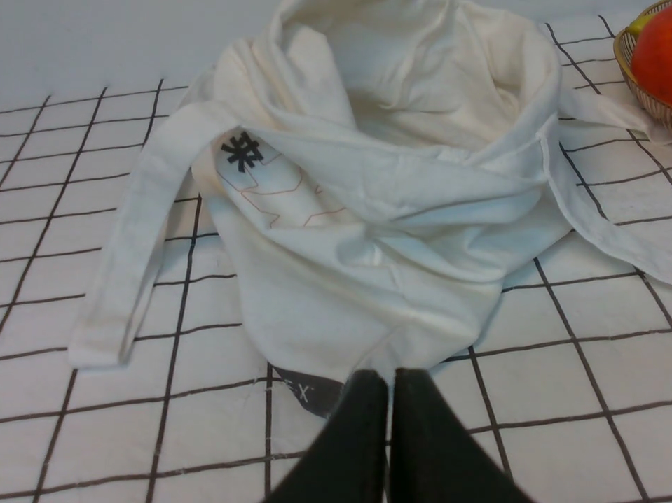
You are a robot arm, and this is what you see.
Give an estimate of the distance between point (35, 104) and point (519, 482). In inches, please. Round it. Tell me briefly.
The straight-line distance between point (35, 104) and point (519, 482) is 20 in.
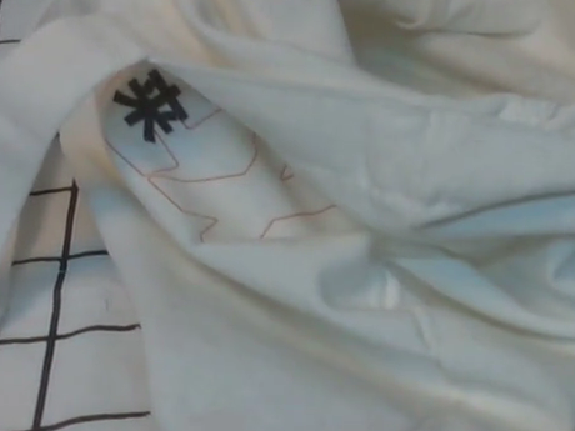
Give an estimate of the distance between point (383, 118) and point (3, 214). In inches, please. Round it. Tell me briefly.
The straight-line distance between point (383, 118) and point (3, 214) is 5 in.
